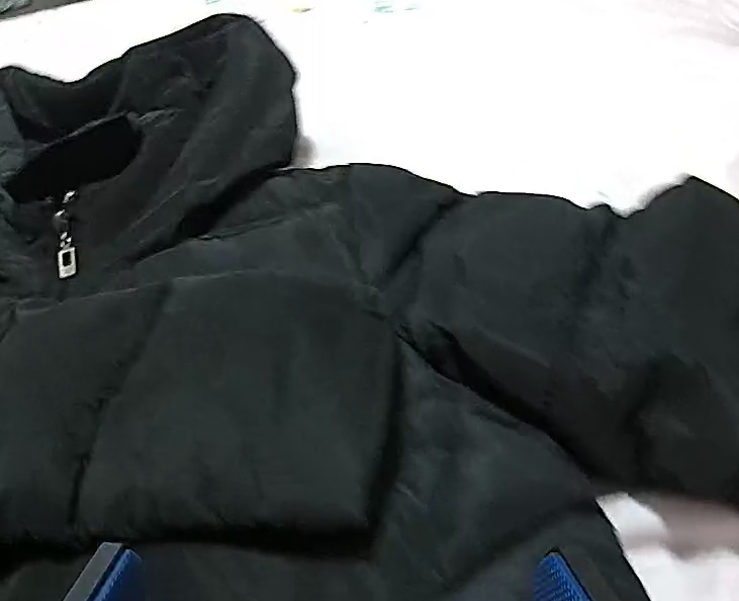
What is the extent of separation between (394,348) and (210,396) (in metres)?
0.07

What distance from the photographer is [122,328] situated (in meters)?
0.24

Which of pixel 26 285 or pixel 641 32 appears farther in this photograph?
pixel 641 32

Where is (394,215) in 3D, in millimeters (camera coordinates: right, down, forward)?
(13, -45, 322)

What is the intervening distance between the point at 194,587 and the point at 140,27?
811mm

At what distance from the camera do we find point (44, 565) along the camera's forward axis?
19.1 centimetres

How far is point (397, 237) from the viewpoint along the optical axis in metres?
0.31

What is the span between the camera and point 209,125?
356 mm

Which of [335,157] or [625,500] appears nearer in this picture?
[625,500]

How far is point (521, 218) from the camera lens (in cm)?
29.1

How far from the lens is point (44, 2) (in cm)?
143.1

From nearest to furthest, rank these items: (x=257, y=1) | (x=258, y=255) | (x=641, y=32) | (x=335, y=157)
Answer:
(x=258, y=255), (x=335, y=157), (x=641, y=32), (x=257, y=1)

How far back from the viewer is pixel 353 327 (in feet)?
0.82

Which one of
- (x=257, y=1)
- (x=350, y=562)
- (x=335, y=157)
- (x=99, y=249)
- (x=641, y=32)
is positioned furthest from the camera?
(x=257, y=1)

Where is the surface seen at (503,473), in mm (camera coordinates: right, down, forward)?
(48, 59, 210)

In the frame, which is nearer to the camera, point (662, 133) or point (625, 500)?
point (625, 500)

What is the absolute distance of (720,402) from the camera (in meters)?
0.20

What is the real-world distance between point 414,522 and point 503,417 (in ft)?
0.19

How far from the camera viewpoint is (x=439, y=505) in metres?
0.20

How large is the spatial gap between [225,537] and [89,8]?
109.8 centimetres

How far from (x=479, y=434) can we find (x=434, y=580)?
6.2 centimetres

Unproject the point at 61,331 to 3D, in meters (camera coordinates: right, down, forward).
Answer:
(-0.130, 0.010, 0.242)

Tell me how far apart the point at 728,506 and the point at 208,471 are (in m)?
0.20
